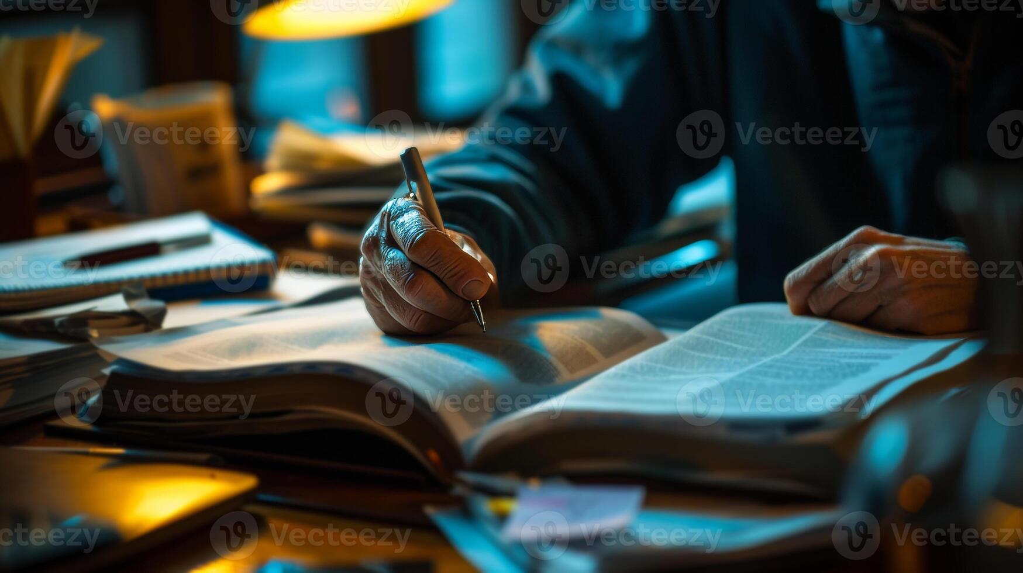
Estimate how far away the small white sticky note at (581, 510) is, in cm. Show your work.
Edge pixels: (510, 513), (638, 513)
Real span parallel to the image plane ≈ 8.1 cm
Apparent span = 638 − 510 = 128 px
Focal length ≈ 2370 px
Depth = focal length × real span / apparent span = 2370 × 8.1 / 128 = 150.0 cm
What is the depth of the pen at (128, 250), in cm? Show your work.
Edge pixels: (64, 265), (211, 237)
Real span parallel to the image plane ≈ 12.8 cm
Apparent span = √((211 − 64)² + (265 − 237)²) = 150 px
Depth = focal length × real span / apparent span = 2370 × 12.8 / 150 = 202.2 cm
